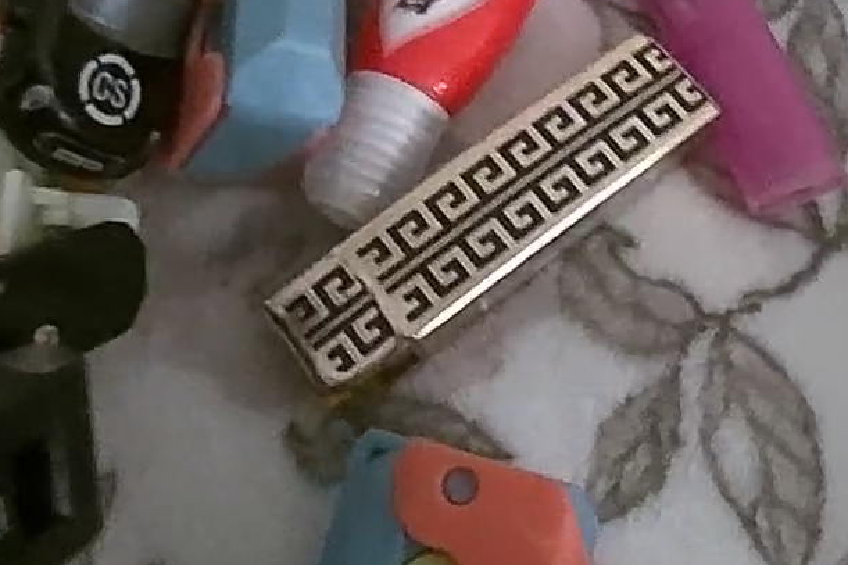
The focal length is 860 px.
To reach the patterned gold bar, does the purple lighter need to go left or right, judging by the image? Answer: Left.
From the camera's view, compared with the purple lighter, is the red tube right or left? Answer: Left.
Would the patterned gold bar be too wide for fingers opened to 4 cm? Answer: No.
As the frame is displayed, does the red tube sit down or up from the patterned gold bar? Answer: Up.
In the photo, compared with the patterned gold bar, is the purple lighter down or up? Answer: Up.
